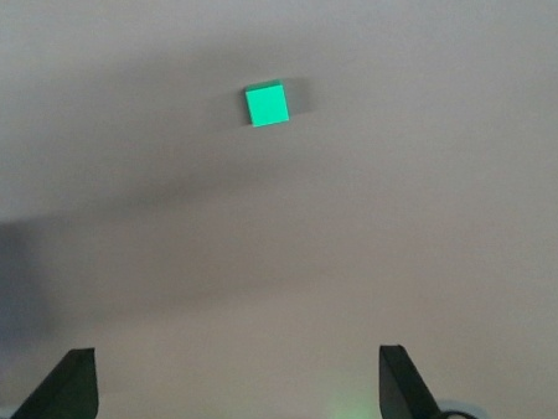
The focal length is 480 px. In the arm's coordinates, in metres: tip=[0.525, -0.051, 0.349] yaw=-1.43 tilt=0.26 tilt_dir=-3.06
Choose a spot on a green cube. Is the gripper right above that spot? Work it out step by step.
Green cube: pixel (265, 101)
Spot straight below the gripper: (260, 119)
Gap right in the image ≈ 0.005 m
Gap up in the image ≈ 0.017 m
Image right, in the arm's axes = (cos(yaw), sin(yaw)) = (cos(-1.43), sin(-1.43)) = (0.140, -0.990)
Image up, in the arm's axes = (-sin(yaw), cos(yaw)) = (0.990, 0.140)
Move = gap right × image right + gap up × image up = 0.005 × (0.140, -0.990) + 0.017 × (0.990, 0.140) = (0.018, -0.003) m
Goal = tip + move = (0.525, -0.051) + (0.018, -0.003) = (0.543, -0.054) m
Distance to move = √(0.018² + (-0.003)²) = 0.018 m
Lined up (within 0.02 m)? 0.018 < 0.02, so yes
